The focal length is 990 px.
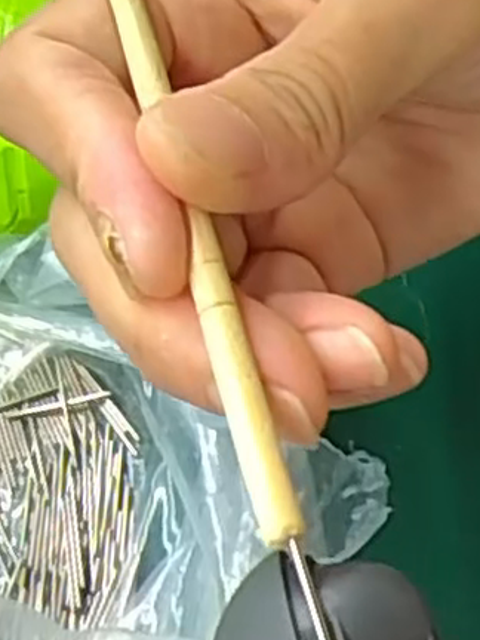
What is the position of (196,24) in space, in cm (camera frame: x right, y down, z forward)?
(-0.7, -4.7, 15.5)

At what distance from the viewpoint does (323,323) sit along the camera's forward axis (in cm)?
13.1

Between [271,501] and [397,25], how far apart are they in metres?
0.069

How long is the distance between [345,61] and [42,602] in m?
0.127

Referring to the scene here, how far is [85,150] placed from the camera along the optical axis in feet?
0.426

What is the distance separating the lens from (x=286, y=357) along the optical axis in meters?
0.125

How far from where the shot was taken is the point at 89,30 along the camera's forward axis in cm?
14.4

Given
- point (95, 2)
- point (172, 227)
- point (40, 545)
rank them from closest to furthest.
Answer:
point (172, 227), point (95, 2), point (40, 545)

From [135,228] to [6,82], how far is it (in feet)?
0.112

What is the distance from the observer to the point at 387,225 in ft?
0.604

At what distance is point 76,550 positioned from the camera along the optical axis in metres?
0.208

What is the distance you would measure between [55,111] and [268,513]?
0.204ft

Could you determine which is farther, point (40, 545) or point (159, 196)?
point (40, 545)

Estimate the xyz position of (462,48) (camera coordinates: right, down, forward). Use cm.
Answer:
(3.2, -3.9, 14.2)

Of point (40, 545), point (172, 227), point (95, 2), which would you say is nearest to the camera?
point (172, 227)

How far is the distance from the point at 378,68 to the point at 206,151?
3.3 centimetres

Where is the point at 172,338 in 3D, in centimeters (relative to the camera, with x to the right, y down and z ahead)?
(-0.9, 0.2, 12.7)

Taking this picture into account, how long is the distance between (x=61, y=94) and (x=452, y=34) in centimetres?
5.6

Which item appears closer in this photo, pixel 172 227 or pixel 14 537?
pixel 172 227

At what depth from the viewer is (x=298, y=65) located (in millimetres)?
139

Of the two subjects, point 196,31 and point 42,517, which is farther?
point 42,517

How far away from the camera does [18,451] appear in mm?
221

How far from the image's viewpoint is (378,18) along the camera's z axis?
0.137 meters
